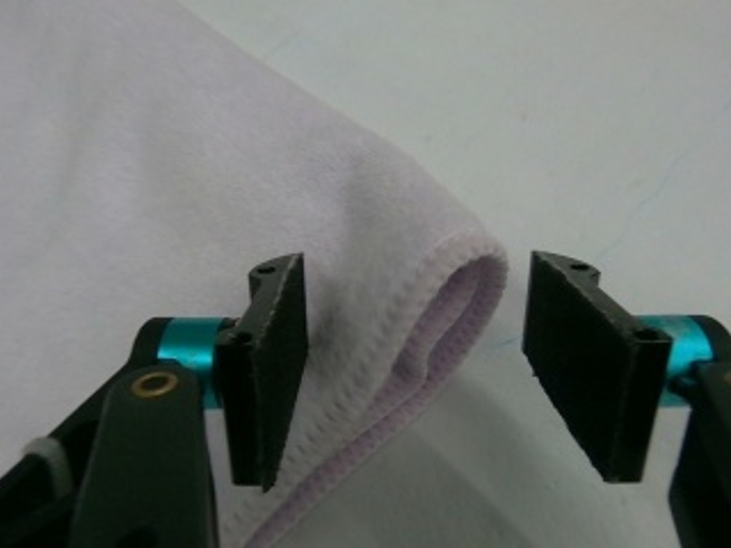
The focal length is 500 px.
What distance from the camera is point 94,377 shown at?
0.359 ft

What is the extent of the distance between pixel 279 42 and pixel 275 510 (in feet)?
0.518

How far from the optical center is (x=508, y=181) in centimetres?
14.1

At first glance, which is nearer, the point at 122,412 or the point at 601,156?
the point at 122,412

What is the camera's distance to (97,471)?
5.3cm

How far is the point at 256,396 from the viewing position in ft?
0.229

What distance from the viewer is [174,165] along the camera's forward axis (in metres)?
0.149

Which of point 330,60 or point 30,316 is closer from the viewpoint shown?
point 30,316

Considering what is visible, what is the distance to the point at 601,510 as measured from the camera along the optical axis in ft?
0.330

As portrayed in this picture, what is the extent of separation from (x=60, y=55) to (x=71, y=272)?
0.104m

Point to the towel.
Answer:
(453, 284)

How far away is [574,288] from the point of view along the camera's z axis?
8.0 cm

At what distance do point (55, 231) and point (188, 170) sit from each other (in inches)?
1.69

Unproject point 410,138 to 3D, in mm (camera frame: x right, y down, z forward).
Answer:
(14, -42, 152)

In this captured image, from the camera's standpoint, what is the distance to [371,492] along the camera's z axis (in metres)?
0.106

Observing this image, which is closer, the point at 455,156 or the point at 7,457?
the point at 7,457

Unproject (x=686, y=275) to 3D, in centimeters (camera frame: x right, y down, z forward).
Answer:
(8.0, 0.0, 12.3)

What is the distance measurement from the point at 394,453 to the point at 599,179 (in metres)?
0.094
